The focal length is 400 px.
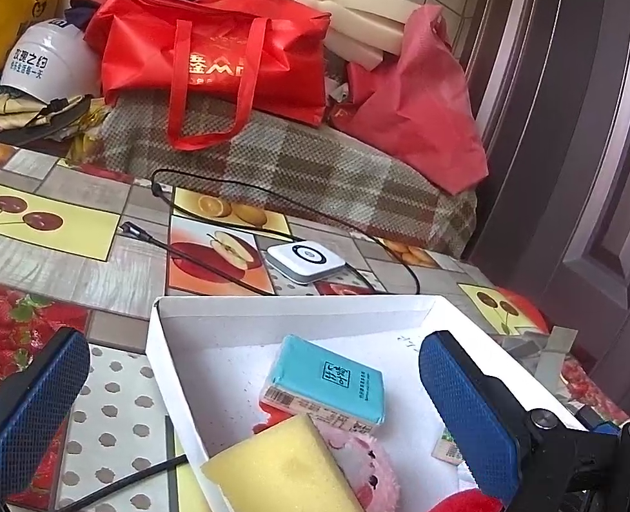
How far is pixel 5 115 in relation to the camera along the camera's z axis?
19.40 inches

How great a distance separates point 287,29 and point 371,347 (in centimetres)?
48.5

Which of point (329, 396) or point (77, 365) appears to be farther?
point (329, 396)

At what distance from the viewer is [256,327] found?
266 mm

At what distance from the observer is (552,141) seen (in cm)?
76.7

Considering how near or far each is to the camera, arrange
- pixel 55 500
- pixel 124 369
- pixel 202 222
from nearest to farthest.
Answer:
pixel 55 500 < pixel 124 369 < pixel 202 222

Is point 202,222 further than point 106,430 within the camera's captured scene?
Yes

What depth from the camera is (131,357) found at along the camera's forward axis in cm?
22.0

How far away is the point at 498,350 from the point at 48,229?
16.91 inches

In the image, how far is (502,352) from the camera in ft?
1.128

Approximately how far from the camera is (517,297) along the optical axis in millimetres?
843

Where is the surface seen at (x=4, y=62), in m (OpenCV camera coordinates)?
(-0.559, -0.352, 0.498)

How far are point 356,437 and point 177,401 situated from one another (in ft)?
0.291

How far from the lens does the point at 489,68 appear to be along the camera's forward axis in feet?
2.646

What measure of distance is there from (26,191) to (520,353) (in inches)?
22.46

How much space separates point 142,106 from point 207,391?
0.487 metres

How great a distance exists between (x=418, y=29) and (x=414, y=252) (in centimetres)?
39.1

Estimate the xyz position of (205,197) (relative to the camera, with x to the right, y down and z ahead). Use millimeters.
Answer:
(-140, -75, 494)

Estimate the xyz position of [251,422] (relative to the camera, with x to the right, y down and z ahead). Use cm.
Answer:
(-3.3, 9.5, 21.1)

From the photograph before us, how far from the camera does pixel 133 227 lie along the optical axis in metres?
0.353

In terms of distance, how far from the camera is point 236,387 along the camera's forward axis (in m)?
0.231

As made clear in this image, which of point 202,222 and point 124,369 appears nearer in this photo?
point 124,369

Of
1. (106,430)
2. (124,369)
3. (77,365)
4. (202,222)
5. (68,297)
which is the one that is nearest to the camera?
(77,365)
